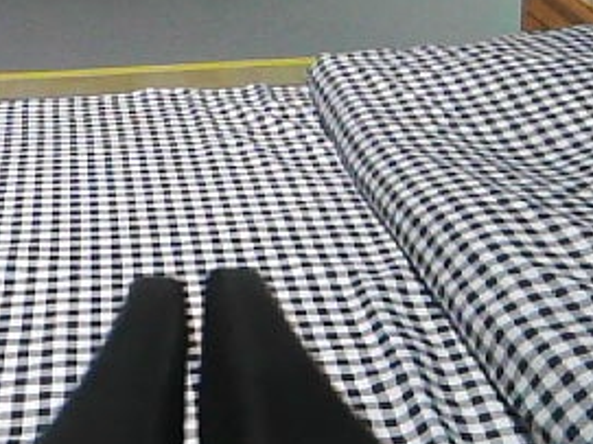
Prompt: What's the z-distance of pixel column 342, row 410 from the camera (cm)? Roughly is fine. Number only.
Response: 9

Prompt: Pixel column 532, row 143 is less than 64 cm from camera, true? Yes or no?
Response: No

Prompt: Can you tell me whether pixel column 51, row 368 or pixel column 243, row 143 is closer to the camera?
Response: pixel column 51, row 368

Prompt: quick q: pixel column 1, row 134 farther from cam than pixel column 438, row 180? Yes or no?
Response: Yes

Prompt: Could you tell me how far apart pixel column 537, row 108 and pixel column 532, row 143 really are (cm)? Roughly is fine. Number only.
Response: 8

